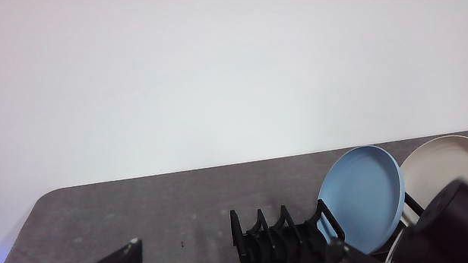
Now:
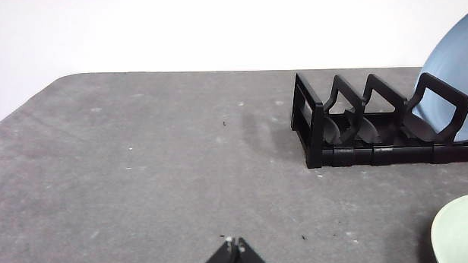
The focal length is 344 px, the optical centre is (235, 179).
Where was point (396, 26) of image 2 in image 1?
[310, 124]
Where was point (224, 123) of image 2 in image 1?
[182, 243]
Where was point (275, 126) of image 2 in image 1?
[220, 242]
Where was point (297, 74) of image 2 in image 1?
[231, 210]
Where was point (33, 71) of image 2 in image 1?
[15, 192]
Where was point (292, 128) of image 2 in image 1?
[233, 244]
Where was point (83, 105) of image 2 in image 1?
[67, 235]
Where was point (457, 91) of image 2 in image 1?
[337, 225]
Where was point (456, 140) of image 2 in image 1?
hidden
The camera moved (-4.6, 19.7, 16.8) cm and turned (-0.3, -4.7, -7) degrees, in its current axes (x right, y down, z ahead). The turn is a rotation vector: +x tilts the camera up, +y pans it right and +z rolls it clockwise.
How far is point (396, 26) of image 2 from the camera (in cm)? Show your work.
In image 1: (310, 124)
Lens distortion: small
Without the rotation = (310, 124) rotated by (0.3, 4.7, 7) degrees = (347, 132)
Parallax in y = 132 - 26 = 106 px
Pixels from centre = 132 - 179 = -47 px
Depth = (focal length · move down - pixels from centre · move ahead) / parallax = (344 · 19.7 - (-47) · 16.8) / 106 = (6776.8 - (-789.6)) / 106 = 7566.4 / 106 = 71.4 cm
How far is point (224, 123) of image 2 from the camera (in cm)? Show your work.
In image 1: (182, 243)
Lens distortion: small
Without the rotation = (182, 243) rotated by (0.3, 4.7, 7) degrees = (203, 235)
Parallax in y = 235 - 123 = 112 px
Pixels from centre = 235 - 179 = 56 px
Depth = (focal length · move down - pixels from centre · move ahead) / parallax = (344 · 19.7 - 56 · 16.8) / 112 = (6776.8 - 940.8) / 112 = 5836 / 112 = 52.1 cm
